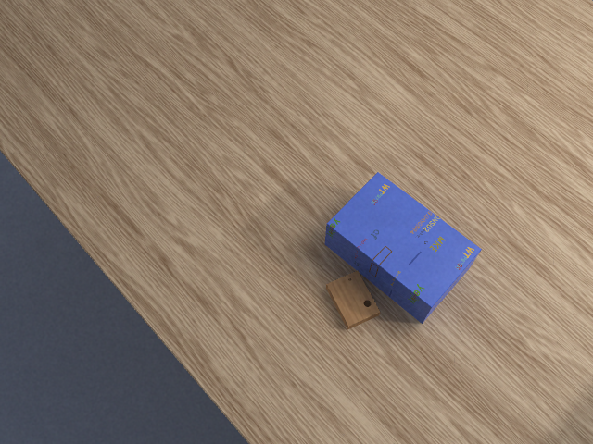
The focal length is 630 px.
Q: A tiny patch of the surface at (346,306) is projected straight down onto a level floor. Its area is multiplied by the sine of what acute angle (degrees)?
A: 90 degrees
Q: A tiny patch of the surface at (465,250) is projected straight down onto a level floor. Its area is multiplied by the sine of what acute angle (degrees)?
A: 90 degrees
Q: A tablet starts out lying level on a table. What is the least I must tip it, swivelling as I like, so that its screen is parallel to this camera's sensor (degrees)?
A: 26 degrees
